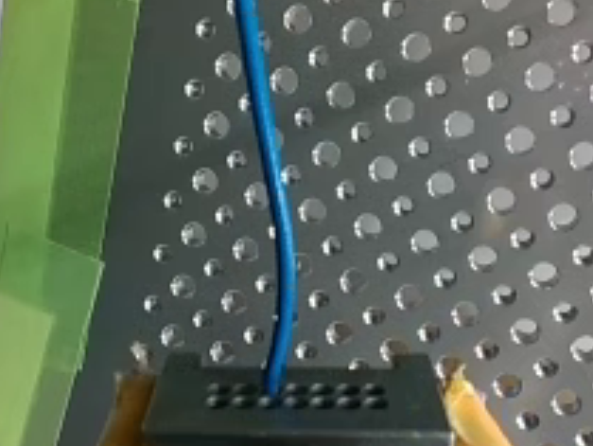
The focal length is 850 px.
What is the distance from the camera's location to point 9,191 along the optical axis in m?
0.320

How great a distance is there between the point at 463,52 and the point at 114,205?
0.133m

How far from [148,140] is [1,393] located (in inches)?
4.76

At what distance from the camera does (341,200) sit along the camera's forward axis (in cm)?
29.3

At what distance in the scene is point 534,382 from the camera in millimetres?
288

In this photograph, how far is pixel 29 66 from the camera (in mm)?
309

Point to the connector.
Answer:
(296, 413)

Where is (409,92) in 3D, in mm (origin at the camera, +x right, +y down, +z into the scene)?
(37, -42, 282)

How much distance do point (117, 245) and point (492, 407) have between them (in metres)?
0.146

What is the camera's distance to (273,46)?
28.9 centimetres

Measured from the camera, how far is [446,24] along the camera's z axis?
10.86 inches

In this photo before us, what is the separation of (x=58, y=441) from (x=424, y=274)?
0.527ft

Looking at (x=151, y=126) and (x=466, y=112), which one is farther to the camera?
(x=151, y=126)

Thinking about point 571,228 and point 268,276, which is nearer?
point 571,228

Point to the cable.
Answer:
(273, 177)

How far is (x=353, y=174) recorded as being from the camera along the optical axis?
11.44 inches

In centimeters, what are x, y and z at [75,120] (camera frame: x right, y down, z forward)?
(-7.9, -3.6, 30.9)

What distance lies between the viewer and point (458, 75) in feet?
0.912
